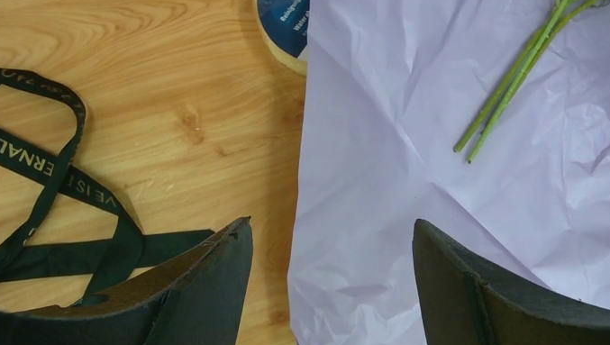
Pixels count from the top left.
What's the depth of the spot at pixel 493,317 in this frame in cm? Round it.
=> 7 cm
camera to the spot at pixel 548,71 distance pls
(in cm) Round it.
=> 36 cm
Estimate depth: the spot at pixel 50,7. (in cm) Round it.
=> 32 cm
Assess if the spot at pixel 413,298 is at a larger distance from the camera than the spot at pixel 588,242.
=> No
